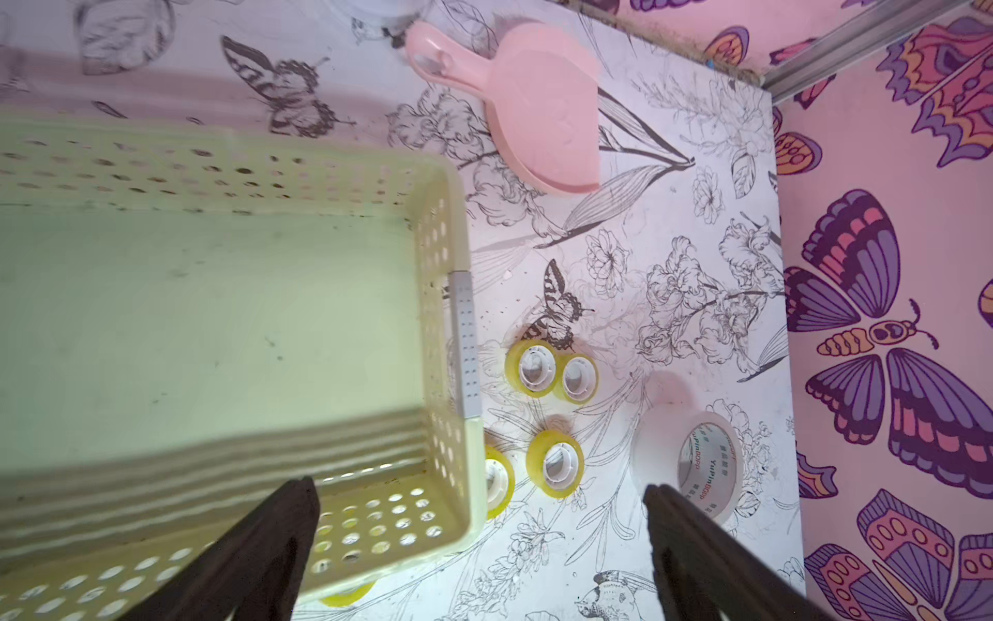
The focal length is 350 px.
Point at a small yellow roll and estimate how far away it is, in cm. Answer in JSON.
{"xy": [556, 464], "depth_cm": 31.0}
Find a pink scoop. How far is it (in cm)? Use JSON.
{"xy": [536, 85], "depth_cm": 32.7}
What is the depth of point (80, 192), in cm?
20.0
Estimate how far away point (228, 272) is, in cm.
22.9
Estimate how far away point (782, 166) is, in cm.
47.8
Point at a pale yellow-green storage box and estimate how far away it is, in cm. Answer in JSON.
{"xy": [239, 326], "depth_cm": 22.9}
